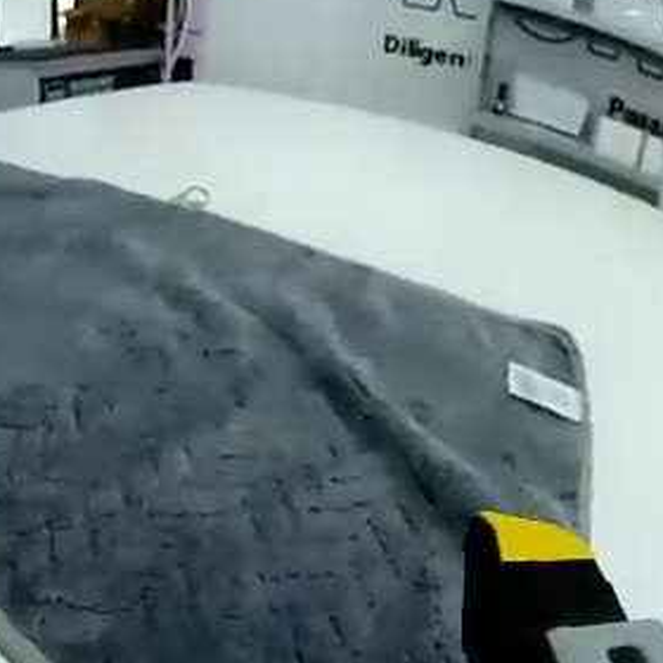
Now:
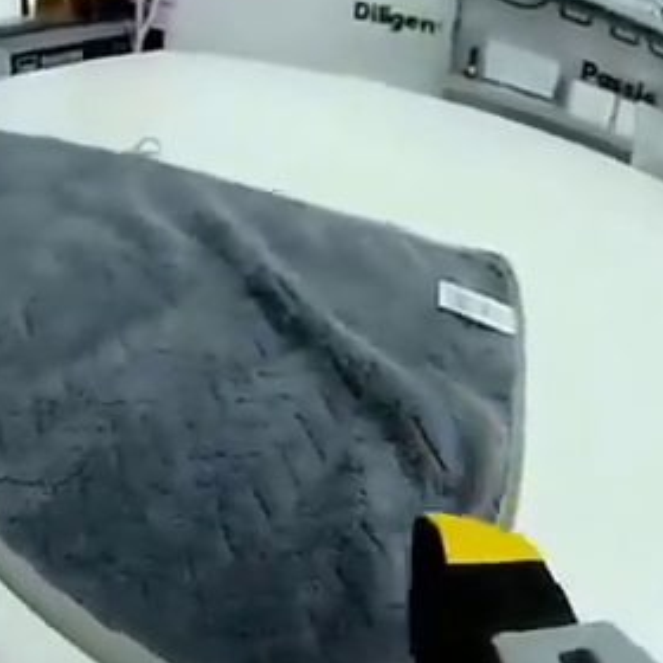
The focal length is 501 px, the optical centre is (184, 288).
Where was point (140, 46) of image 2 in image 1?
[169, 75]
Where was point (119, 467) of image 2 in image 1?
[188, 592]
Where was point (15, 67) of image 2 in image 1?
[44, 92]
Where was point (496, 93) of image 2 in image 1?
[523, 130]
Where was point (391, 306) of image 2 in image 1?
[463, 396]
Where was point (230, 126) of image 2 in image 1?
[275, 173]
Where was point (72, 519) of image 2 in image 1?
[136, 648]
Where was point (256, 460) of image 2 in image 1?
[331, 580]
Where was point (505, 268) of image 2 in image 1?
[570, 345]
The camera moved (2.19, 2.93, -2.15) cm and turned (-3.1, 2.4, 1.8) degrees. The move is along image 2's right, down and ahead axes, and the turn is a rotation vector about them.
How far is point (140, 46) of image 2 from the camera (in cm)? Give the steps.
Same point in image 1: (169, 75)
Lens distortion: too large to triangulate
Depth ≈ 280.0 cm
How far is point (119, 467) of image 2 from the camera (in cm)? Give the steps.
Same point in image 1: (188, 592)
Lens distortion: too large to triangulate
Depth ≈ 17.1 cm
